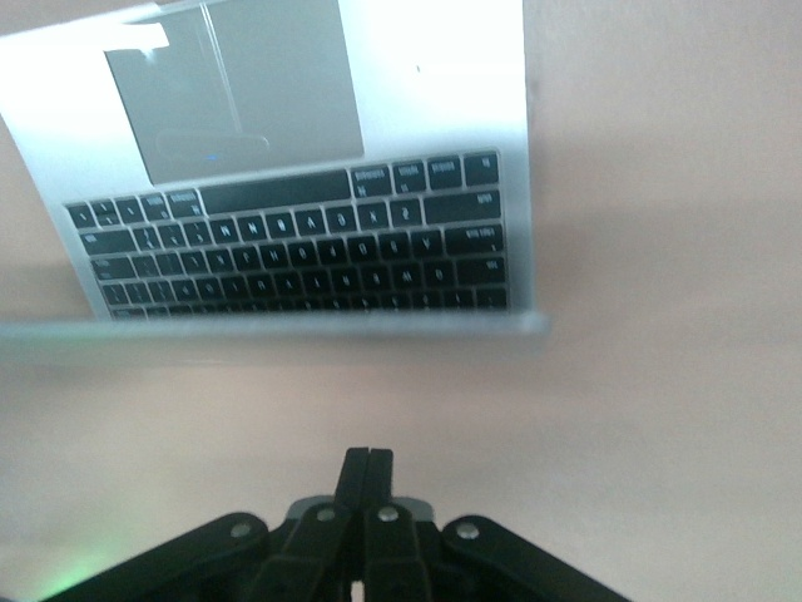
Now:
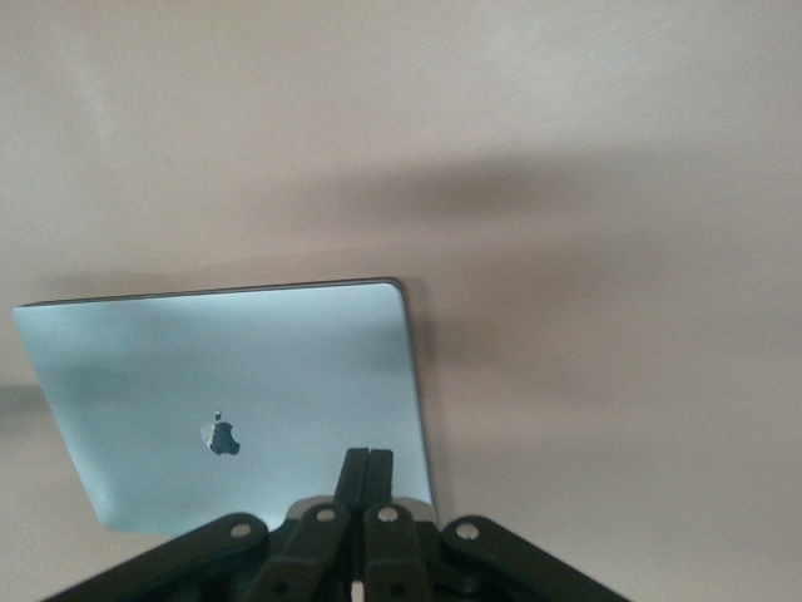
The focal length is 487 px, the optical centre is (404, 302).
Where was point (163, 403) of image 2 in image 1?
[183, 171]
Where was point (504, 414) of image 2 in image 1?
[636, 140]
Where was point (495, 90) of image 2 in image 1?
out of view
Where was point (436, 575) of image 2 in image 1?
on the gripper
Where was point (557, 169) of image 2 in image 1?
out of view
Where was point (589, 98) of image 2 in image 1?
out of view
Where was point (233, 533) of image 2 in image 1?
on the gripper
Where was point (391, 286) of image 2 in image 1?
out of view
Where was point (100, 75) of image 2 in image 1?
out of view
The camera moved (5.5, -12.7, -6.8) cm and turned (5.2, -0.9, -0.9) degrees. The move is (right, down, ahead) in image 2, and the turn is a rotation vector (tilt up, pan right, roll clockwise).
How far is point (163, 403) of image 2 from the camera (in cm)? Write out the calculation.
Same point in image 1: (183, 171)
Lens distortion: small
Without the rotation = (183, 171) rotated by (-5.2, 0.9, 0.9) degrees = (198, 215)
Parallax in y = 215 - 403 = -188 px
Pixels from centre = 215 - 302 = -87 px
Depth = (focal length * move down - pixels from centre * move ahead) / parallax = (487 * (-12.7) - (-87) * (-6.8)) / (-188) = (-6184.9 - 591.6) / (-188) = -6776.5 / (-188) = 36.0 cm
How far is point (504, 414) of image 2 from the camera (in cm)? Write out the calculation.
Same point in image 1: (636, 140)
Lens distortion: small
Without the rotation = (636, 140) rotated by (-5.2, 0.9, 0.9) degrees = (642, 190)
Parallax in y = 190 - 414 = -224 px
Pixels from centre = 190 - 302 = -112 px
Depth = (focal length * move down - pixels from centre * move ahead) / parallax = (487 * (-12.7) - (-112) * (-6.8)) / (-224) = (-6184.9 - 761.6) / (-224) = -6946.5 / (-224) = 31.0 cm
